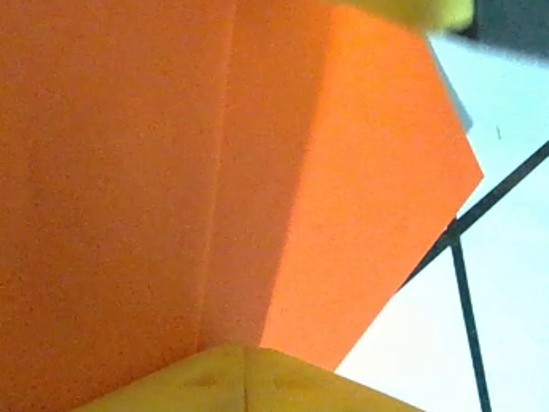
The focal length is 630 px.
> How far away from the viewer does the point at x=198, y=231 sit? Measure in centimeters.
About 9.0 cm.
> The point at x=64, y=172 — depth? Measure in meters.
About 0.074 m.
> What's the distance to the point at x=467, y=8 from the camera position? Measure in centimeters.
About 6.6 cm.
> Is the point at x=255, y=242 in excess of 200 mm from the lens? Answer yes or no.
No.
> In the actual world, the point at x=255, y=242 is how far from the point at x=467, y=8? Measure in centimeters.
About 4.8 cm.
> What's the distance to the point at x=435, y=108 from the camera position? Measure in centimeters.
About 12.9 cm.
